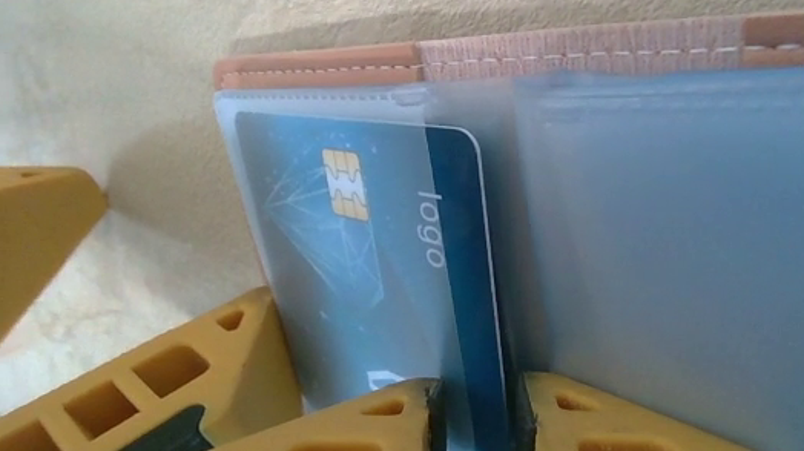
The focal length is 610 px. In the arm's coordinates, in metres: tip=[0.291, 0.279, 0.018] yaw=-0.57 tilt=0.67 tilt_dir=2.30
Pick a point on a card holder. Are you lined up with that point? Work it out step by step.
Card holder: at (728, 279)
Going straight down, the gripper lands at: (482, 401)
Error right in the picture ≈ 0.034 m
Error up in the picture ≈ 0.031 m
Picture right, in the arm's axes = (cos(yaw), sin(yaw)) = (cos(-0.57), sin(-0.57)) = (0.842, -0.540)
Picture up, in the arm's axes = (-sin(yaw), cos(yaw)) = (0.540, 0.842)
Move = error right · picture right + error up · picture up = 0.034 · (0.842, -0.540) + 0.031 · (0.540, 0.842) = (0.045, 0.008) m
Target = tip + move = (0.291, 0.279) + (0.045, 0.008) = (0.336, 0.287) m
Length of the move = √(0.045² + 0.008²) = 0.046 m
Lined up (within 0.02 m)? 0.046 ≥ 0.02, so no
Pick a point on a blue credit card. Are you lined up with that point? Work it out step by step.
Blue credit card: at (382, 264)
Going straight down, the gripper lands at: (482, 401)
Error right in the picture ≈ -0.016 m
Error up in the picture ≈ 0.021 m
Picture right, in the arm's axes = (cos(yaw), sin(yaw)) = (cos(-0.57), sin(-0.57)) = (0.842, -0.540)
Picture up, in the arm's axes = (-sin(yaw), cos(yaw)) = (0.540, 0.842)
Move = error right · picture right + error up · picture up = -0.016 · (0.842, -0.540) + 0.021 · (0.540, 0.842) = (-0.002, 0.026) m
Target = tip + move = (0.291, 0.279) + (-0.002, 0.026) = (0.289, 0.305) m
Length of the move = √((-0.002)² + 0.026²) = 0.026 m
Lined up (within 0.02 m)? 0.026 ≥ 0.02, so no
